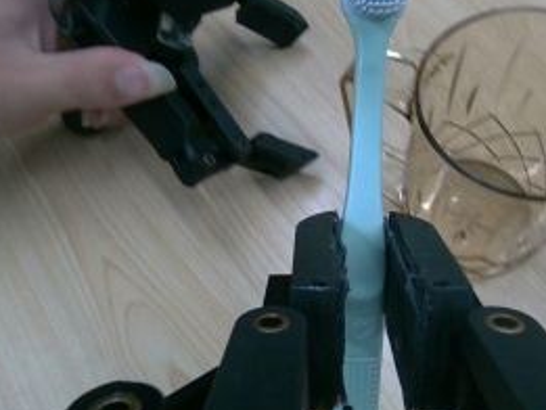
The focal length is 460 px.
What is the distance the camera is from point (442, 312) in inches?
2.79

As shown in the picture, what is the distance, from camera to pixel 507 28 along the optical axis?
0.523 ft

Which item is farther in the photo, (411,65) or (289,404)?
(411,65)

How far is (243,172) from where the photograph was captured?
0.265m

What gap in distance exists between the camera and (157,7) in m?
0.219

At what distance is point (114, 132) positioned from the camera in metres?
0.293

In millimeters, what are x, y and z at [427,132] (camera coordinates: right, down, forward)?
(50, -23, 141)

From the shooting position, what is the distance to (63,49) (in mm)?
246

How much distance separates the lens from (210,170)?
22.0cm

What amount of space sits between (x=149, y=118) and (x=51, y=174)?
0.101m

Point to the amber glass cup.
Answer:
(536, 137)

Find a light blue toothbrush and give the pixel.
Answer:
[365, 168]

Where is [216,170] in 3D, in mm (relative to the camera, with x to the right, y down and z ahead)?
(-26, -16, 223)

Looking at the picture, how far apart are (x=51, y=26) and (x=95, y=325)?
15.1 centimetres

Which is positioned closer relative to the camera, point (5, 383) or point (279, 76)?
point (5, 383)

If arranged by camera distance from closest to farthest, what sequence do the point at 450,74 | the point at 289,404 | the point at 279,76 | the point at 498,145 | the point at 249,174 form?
the point at 289,404 → the point at 450,74 → the point at 498,145 → the point at 249,174 → the point at 279,76

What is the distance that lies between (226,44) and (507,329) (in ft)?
0.944

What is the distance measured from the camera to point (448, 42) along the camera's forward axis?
6.25 inches
